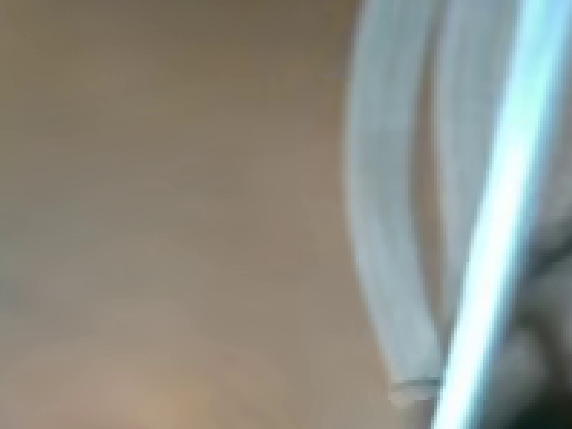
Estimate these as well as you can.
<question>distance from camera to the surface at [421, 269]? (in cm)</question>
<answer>17 cm</answer>
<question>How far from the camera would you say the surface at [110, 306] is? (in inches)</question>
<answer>11 in</answer>
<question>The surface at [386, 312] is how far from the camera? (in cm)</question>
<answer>18 cm</answer>
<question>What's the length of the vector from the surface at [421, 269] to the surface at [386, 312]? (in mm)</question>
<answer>14 mm</answer>
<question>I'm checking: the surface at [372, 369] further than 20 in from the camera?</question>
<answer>Nope</answer>
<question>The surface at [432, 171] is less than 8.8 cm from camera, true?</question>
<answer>Nope</answer>
